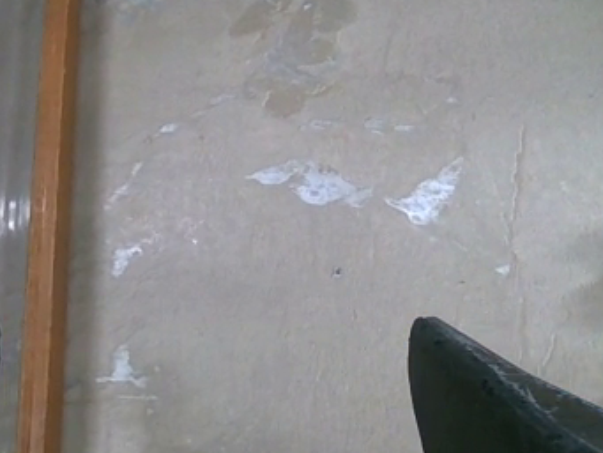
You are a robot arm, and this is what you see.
In this image, the depth of point column 59, row 52 is roughly 229 millimeters.
In this image, the depth of point column 556, row 108 is roughly 254 millimeters.
In this image, the depth of point column 91, row 248 is roughly 238 millimeters.
In this image, the depth of point column 444, row 216 is roughly 242 millimeters.
